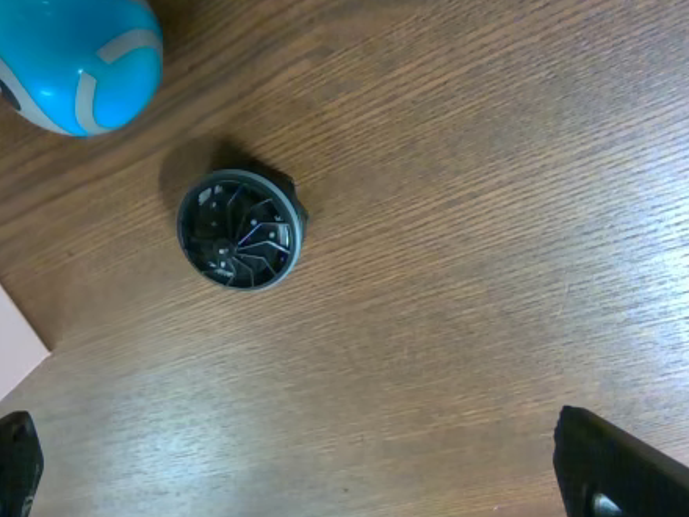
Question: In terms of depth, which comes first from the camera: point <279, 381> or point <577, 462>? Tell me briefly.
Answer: Comparing how far point <279, 381> and point <577, 462> are from the camera, the nearer is point <577, 462>.

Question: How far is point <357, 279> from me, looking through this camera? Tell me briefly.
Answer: Measured from the camera, point <357, 279> is 22.8 cm away.

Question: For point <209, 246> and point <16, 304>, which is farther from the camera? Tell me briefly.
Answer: Of the pair point <209, 246> and point <16, 304>, the one farther out is point <16, 304>.

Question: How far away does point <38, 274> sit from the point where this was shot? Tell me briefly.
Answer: From the lens, point <38, 274> is about 25.0 cm away.

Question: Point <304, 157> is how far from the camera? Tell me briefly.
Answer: From the lens, point <304, 157> is about 20.7 cm away.

